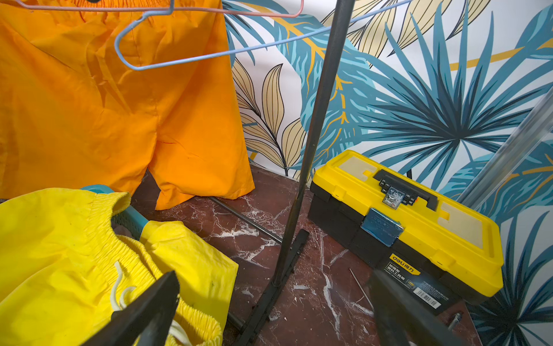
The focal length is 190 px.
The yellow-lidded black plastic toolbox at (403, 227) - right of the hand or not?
Yes.

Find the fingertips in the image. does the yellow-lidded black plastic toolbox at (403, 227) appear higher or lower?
Higher.

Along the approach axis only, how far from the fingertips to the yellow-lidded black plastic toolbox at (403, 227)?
Approx. 0.230 metres.

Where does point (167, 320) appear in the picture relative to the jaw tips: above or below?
Below.

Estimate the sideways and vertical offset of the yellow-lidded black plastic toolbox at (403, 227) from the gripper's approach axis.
0.254 metres to the right, 0.172 metres down.

